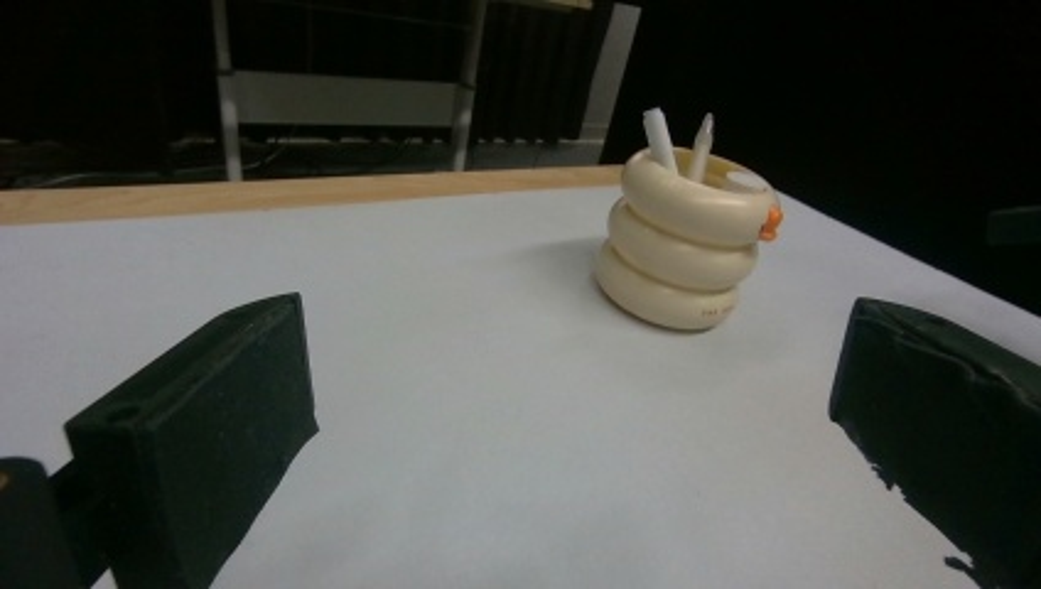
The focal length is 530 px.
| breadth of the pen holder seen at (688,227) (inches) | 3.9 |
| the pen holder seen at (688,227)–the white marker seen at (656,128) distance (inches) | 2.5 |
